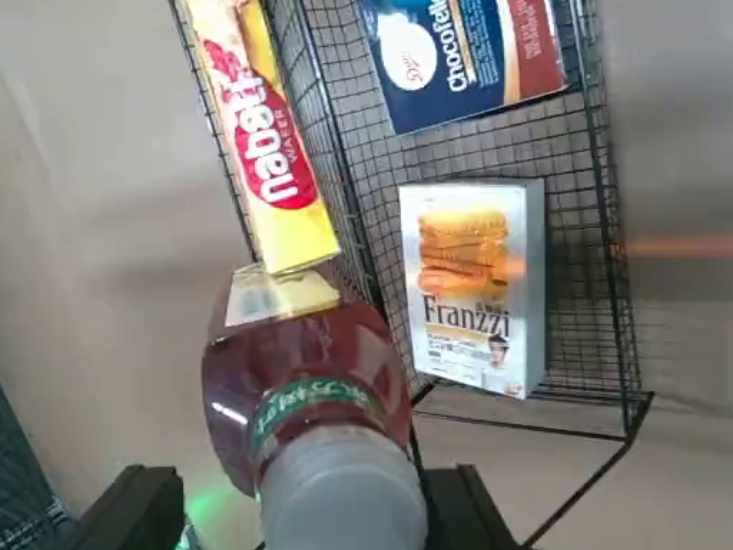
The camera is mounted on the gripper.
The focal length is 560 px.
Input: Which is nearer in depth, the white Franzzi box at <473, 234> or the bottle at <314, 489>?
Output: the bottle
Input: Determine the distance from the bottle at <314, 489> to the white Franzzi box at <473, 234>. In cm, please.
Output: roughly 29.8 cm
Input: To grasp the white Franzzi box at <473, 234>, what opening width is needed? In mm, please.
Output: roughly 103 mm
